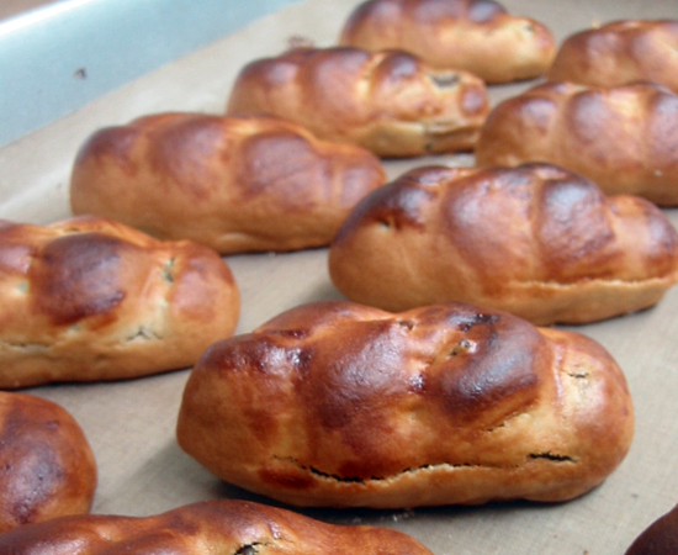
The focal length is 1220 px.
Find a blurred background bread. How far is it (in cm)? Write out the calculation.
Location: (223, 180)
Edge pixels: (73, 170), (379, 185)
Size in pixels = √((379 - 73)² + (185 - 170)²) = 306 px
Real size ≈ 11.0 cm
Depth = focal length × real size / size in pixels = 1220 × 11.0 / 306 = 43.9 cm
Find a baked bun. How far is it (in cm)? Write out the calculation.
Location: (407, 410)
Edge pixels: (181, 406), (633, 413)
Size in pixels = √((633 - 181)² + (413 - 406)²) = 452 px
Real size ≈ 11.8 cm
Depth = focal length × real size / size in pixels = 1220 × 11.8 / 452 = 31.8 cm
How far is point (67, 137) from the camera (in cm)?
49.1
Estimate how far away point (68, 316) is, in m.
0.369
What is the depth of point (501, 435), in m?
0.317
